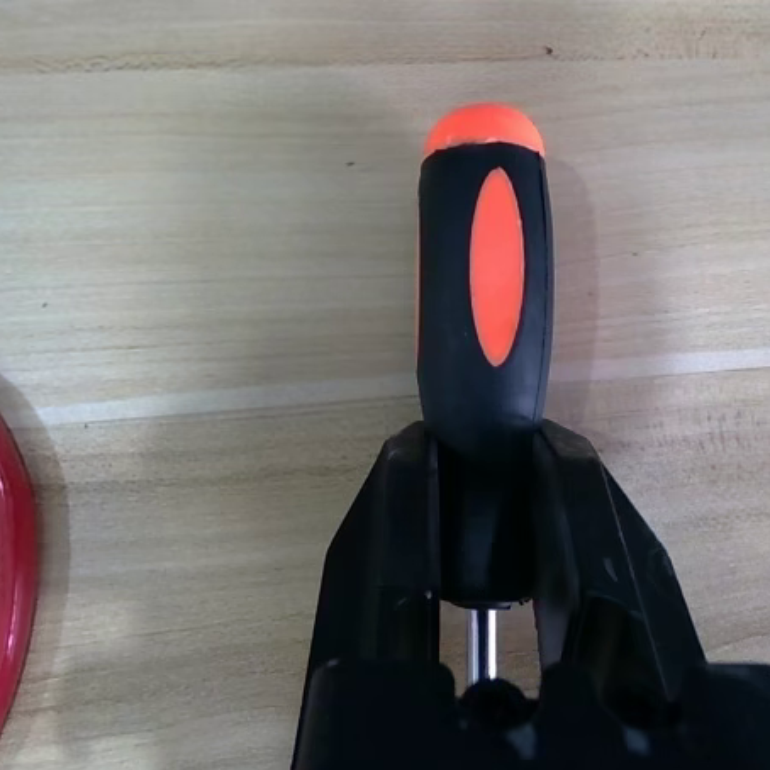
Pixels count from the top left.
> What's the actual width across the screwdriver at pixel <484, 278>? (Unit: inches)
0.9 inches
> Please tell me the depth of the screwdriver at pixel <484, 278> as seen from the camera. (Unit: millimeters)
105 millimeters
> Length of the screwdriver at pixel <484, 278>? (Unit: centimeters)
5.8 centimeters
